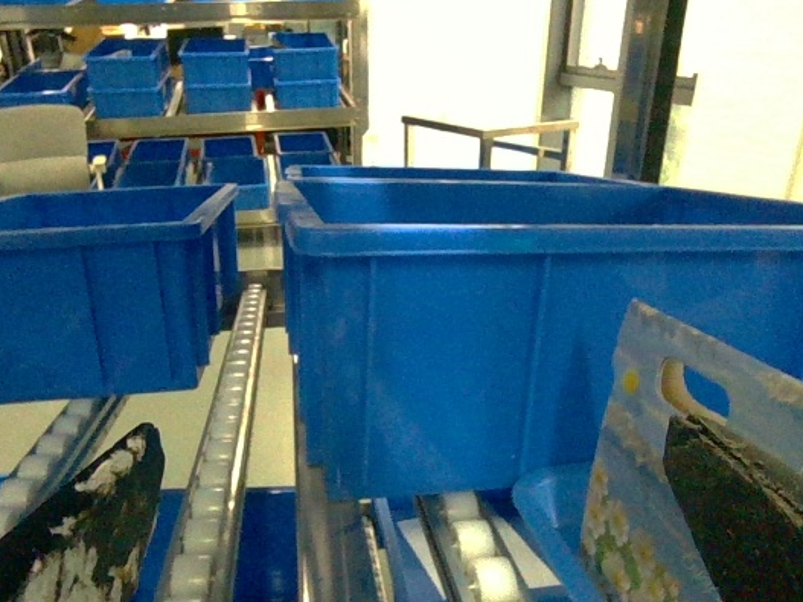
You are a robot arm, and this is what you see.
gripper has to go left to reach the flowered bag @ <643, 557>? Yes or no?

No

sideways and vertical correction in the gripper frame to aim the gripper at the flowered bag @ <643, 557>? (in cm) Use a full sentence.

The alignment correction needed for the flowered bag @ <643, 557> in the end effector's frame is 11.6cm right and 16.6cm down.

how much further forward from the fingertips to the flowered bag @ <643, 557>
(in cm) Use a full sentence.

Ignoring sideways offset, the flowered bag @ <643, 557> is ahead of the fingertips along the tool axis by 10.1cm.

